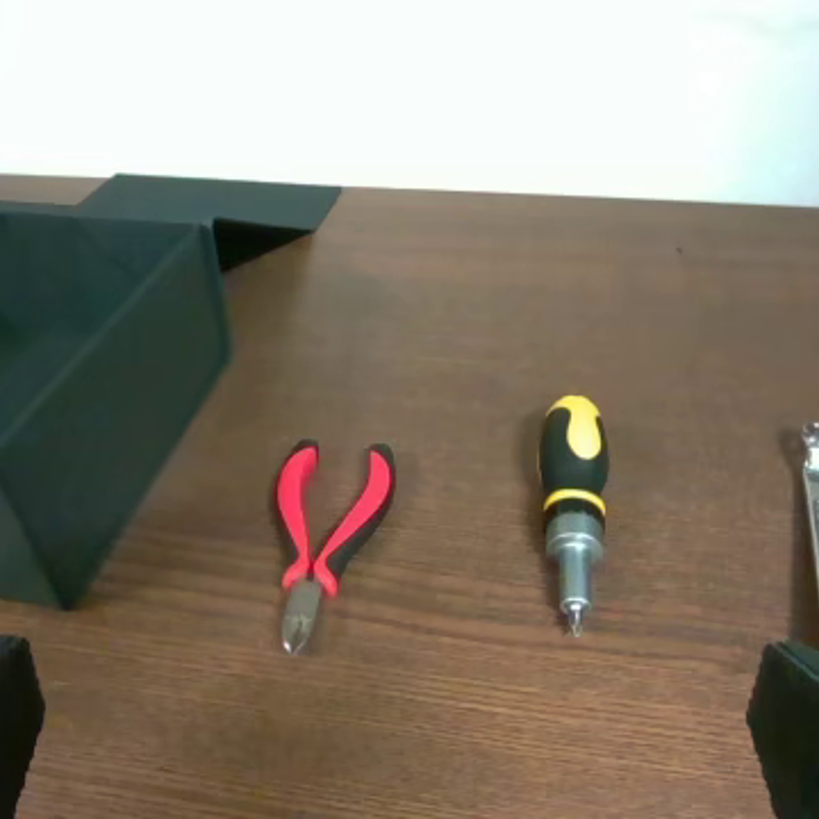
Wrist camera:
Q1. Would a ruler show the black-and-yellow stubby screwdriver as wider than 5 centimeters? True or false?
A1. False

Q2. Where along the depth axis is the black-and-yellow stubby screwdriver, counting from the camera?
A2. 32 centimeters

